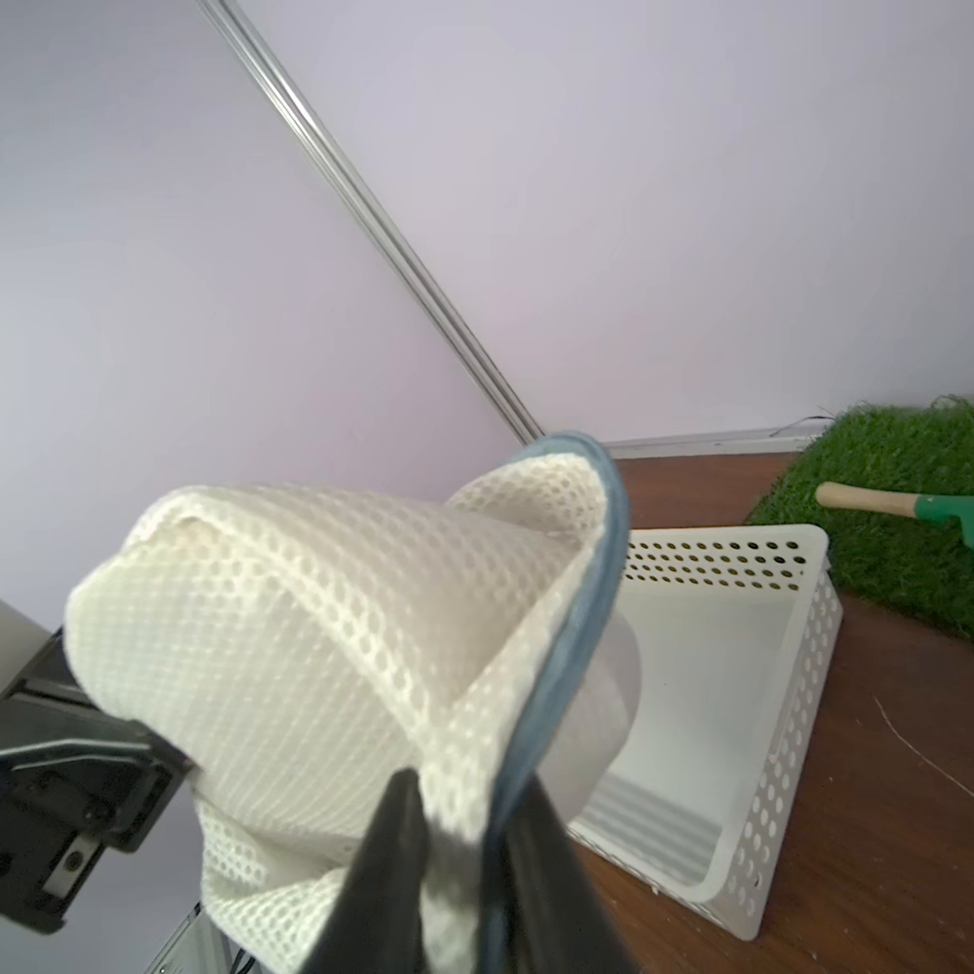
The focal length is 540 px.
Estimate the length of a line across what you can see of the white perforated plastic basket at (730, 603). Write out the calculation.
Physical size ≈ 26.0 cm
Edges: (667, 894), (746, 528)
Size in pixels = sqrt((746 - 667)^2 + (894 - 528)^2) = 374 px
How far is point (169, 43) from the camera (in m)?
0.695
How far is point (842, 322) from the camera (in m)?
0.487
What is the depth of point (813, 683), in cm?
37.0
